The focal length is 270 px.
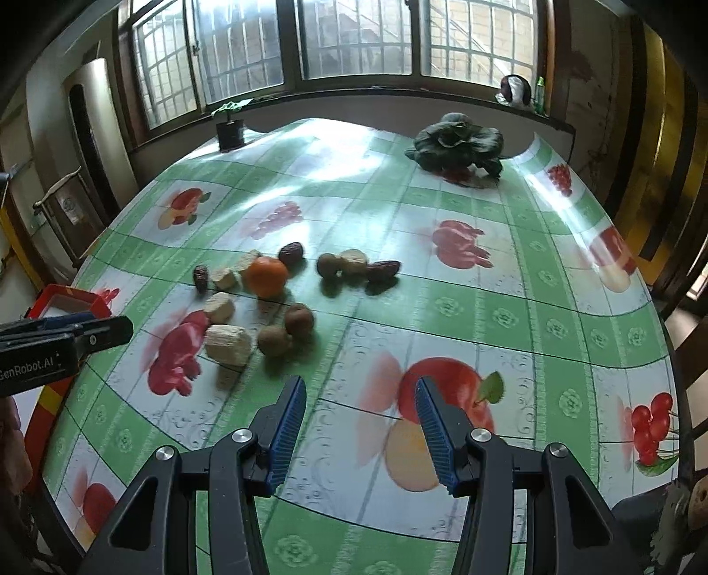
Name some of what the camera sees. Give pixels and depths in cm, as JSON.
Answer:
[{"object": "leafy green vegetable", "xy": [456, 146], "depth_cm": 36.6}, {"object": "small dark pot", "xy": [230, 133], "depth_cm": 42.2}]

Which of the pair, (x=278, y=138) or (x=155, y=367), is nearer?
(x=155, y=367)

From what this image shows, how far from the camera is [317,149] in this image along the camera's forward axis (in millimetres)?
438

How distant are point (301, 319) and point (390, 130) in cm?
121.5

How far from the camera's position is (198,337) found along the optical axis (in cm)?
20.4

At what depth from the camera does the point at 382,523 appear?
11.5 centimetres

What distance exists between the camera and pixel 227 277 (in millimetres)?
233

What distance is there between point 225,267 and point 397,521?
249 millimetres

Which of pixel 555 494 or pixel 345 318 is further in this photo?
pixel 345 318

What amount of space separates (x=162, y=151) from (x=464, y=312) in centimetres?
201.9

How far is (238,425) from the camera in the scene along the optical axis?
15.5 centimetres

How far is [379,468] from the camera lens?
137 millimetres

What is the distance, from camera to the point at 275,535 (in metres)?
0.11

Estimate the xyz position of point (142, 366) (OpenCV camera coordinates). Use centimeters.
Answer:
(-19.0, 4.6, 18.5)

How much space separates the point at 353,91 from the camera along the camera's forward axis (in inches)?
36.52

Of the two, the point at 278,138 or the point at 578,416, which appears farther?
the point at 278,138

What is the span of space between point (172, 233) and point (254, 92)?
4.536ft

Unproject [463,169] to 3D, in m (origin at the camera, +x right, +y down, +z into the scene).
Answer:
(0.192, -0.260, 0.413)
